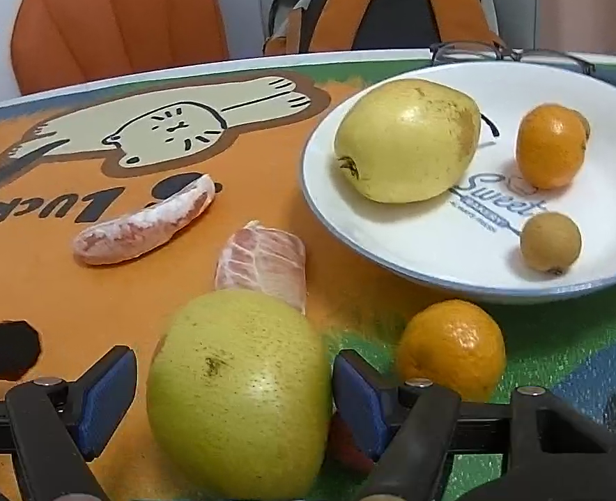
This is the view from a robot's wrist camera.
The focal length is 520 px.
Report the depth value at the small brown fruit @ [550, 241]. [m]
0.203 meters.
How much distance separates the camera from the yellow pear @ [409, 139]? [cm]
23.2 centimeters.
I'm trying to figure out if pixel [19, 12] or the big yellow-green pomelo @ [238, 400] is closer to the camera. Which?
The big yellow-green pomelo @ [238, 400].
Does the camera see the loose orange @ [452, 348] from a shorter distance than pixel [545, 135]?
Yep.
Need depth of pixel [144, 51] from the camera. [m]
1.038 meters.
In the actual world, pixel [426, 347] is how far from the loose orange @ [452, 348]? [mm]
9 millimeters.
